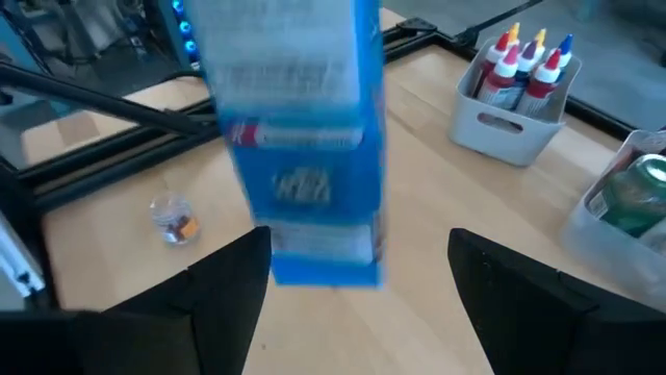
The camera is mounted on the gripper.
Prompt: How far to the left or right of where the gripper is pointing is the spice jar at x=174, y=219 in centimetres? Tell me briefly.
Response: About 18.0 centimetres to the left, I think.

Prompt: Check whether the green-lidded jar at x=628, y=204 lies right of the TCP. Yes or no?
Response: yes

Prompt: remaining TCP advance to the spice jar at x=174, y=219 in centimetres? Tell me briefly.
Response: 22.9 centimetres from the fingertips.

